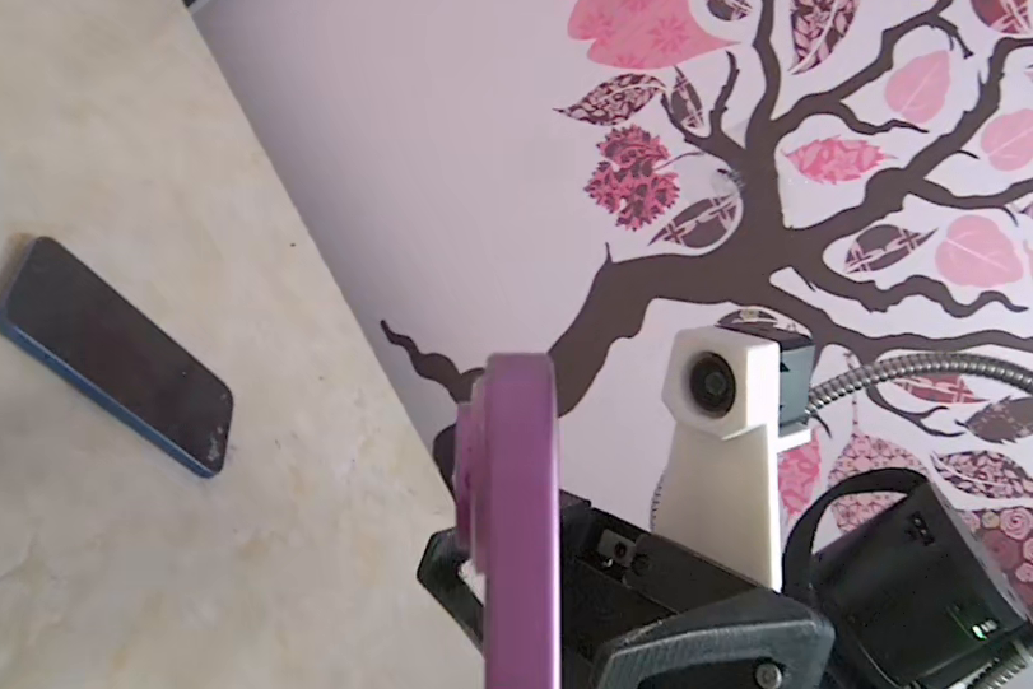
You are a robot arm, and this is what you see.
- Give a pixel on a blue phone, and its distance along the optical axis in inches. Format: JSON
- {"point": [113, 357], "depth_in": 18.4}
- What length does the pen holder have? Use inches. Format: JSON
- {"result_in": null}
